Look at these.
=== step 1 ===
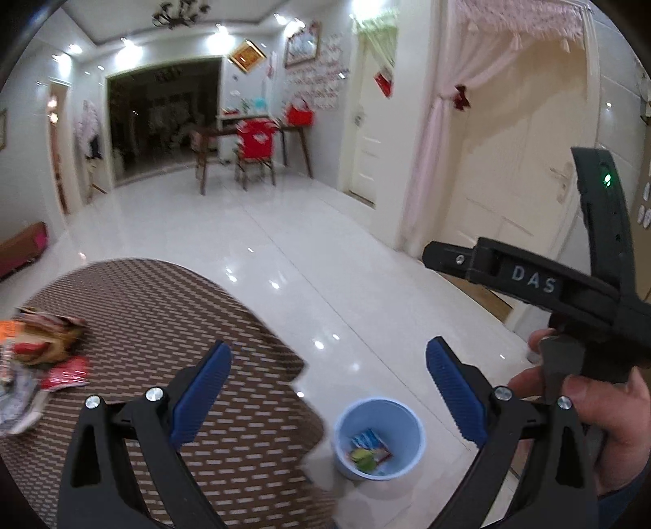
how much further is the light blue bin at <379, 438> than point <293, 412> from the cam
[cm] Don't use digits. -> forty-nine centimetres
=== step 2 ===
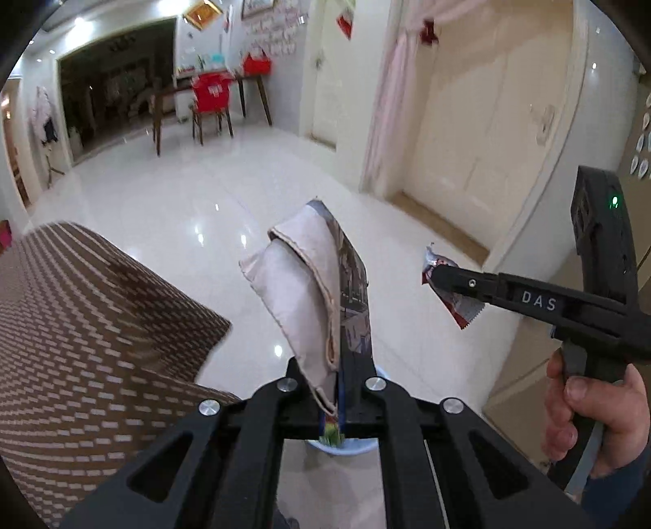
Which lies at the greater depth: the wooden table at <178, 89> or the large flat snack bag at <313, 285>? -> the wooden table
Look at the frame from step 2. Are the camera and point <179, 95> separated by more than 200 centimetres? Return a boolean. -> true
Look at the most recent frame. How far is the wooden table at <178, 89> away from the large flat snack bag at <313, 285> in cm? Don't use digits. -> two hundred ninety-eight centimetres
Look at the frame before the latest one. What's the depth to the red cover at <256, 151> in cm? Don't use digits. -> two hundred forty-five centimetres
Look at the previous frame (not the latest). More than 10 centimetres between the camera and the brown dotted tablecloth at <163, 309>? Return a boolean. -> true
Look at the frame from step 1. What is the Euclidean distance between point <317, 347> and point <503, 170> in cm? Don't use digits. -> one hundred forty-seven centimetres
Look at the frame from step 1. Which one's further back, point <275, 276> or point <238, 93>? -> point <238, 93>
